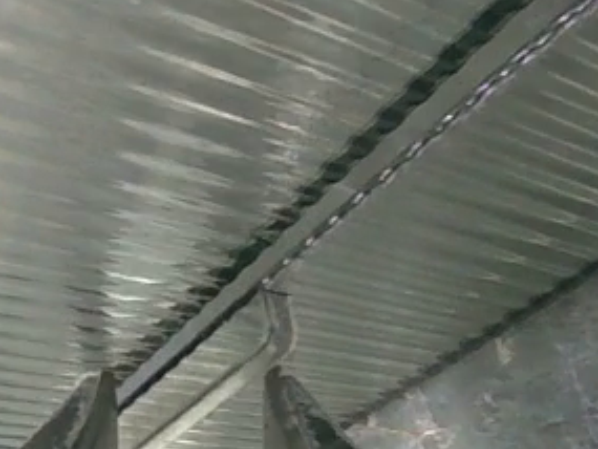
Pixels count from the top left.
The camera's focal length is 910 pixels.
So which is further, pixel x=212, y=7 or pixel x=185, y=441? pixel x=185, y=441
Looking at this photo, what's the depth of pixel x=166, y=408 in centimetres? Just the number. 16.2
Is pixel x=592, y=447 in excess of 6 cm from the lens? yes
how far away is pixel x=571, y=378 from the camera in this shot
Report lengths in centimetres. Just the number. 15.1
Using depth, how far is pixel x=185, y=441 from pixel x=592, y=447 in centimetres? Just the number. 7.7
